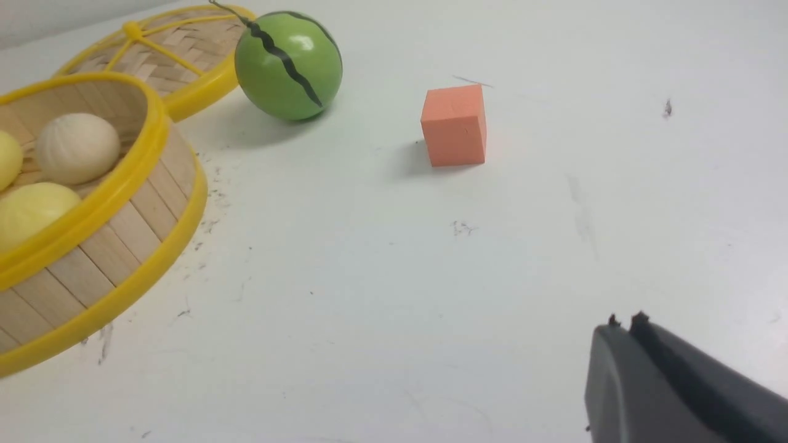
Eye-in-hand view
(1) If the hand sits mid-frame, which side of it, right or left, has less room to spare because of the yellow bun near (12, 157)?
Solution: left
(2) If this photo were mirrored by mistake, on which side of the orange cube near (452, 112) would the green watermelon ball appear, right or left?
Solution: right
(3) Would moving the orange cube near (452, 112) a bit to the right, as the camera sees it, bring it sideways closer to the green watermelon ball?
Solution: no
